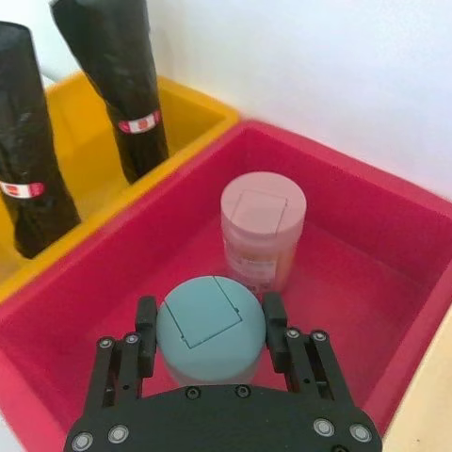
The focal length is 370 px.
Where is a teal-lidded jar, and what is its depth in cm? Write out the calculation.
Location: (208, 340)
Edges: (156, 330), (266, 330)
Size in pixels = 266 − 156 = 110 px
Physical size ≈ 4.5 cm
Depth = focal length × physical size / size in pixels = 370 × 4.5 / 110 = 15.1 cm
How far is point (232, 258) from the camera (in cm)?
23.3
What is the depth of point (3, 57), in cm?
16.8
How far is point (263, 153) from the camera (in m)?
0.288
